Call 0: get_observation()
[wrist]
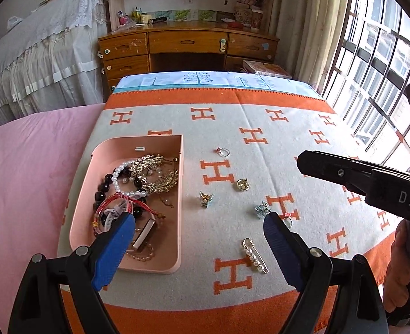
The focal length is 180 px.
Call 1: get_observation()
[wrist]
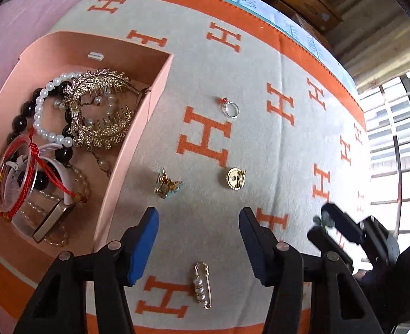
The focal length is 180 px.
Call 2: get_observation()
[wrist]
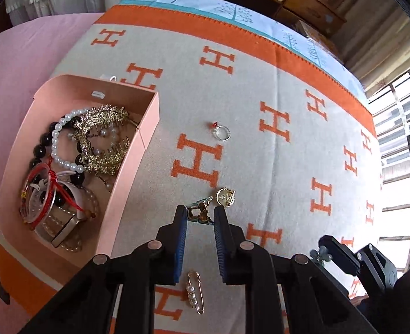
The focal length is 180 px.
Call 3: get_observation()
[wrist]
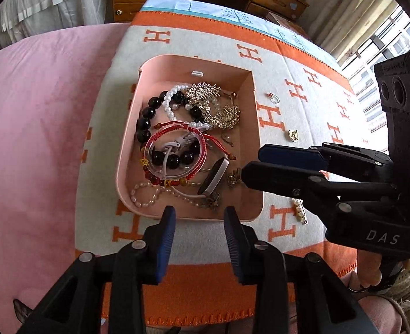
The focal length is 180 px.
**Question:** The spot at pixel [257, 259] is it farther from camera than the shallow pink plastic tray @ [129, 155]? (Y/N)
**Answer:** N

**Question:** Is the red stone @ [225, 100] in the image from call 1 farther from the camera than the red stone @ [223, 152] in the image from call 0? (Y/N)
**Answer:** N

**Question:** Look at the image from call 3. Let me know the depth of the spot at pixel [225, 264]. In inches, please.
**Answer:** approx. 6.8 inches

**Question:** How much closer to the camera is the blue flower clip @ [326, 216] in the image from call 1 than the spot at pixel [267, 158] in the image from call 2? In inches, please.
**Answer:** 2.5 inches

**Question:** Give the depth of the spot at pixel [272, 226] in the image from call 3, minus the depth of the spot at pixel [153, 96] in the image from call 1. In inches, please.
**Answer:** 3.3 inches

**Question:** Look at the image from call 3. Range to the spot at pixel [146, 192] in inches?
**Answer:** approx. 6.7 inches

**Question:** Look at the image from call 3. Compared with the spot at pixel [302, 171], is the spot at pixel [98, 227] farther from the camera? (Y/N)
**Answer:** Y

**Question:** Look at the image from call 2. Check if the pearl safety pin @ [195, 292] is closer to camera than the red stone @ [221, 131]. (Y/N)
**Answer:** Y

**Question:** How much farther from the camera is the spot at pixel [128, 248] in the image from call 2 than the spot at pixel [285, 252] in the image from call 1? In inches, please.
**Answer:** 2.8 inches

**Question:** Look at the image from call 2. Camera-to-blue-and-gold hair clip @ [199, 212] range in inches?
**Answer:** approx. 5.9 inches

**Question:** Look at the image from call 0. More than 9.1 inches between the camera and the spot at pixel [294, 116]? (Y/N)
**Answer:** Y

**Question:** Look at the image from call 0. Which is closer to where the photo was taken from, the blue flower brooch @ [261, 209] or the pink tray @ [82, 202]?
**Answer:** the pink tray

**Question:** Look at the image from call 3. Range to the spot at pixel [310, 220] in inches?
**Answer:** approx. 8.4 inches

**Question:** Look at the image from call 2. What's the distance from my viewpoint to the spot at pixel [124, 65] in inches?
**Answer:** approx. 7.2 inches

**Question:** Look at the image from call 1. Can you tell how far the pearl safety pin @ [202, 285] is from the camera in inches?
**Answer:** approx. 5.2 inches

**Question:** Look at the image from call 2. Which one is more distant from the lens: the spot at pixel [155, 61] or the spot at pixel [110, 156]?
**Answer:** the spot at pixel [155, 61]

